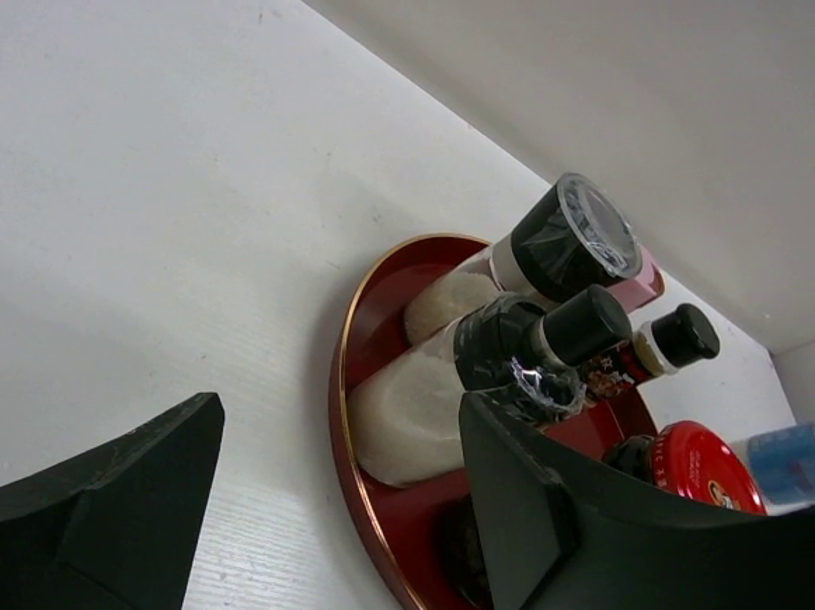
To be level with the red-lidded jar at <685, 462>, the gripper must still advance 0.6 inches.
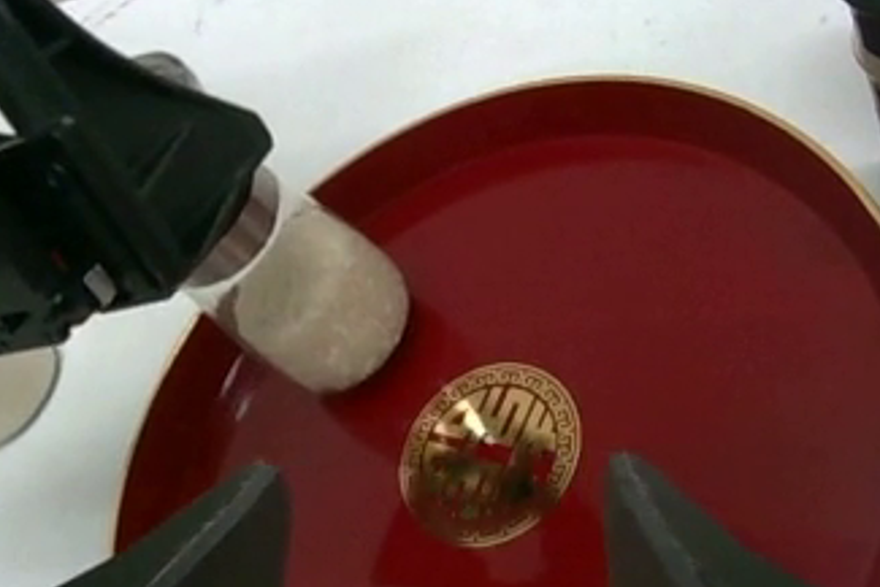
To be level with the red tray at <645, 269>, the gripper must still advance 7.4 inches.
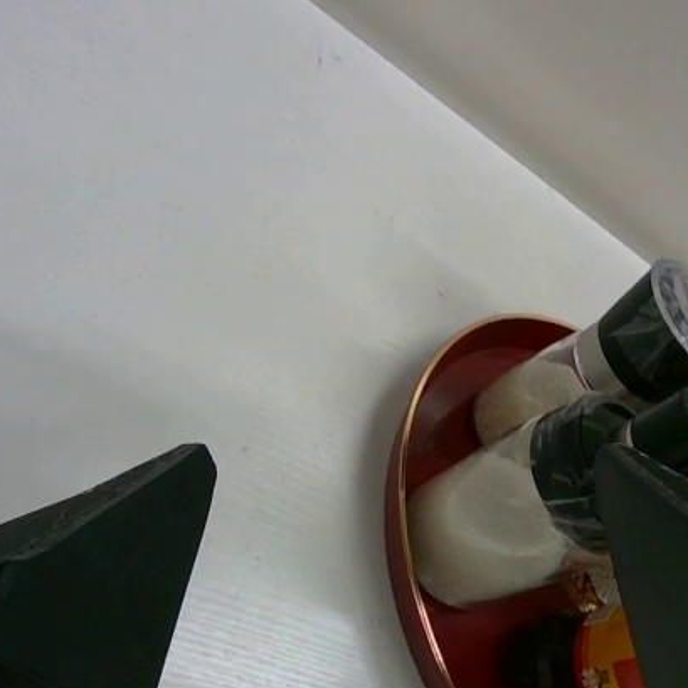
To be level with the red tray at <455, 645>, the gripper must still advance 0.6 inches.
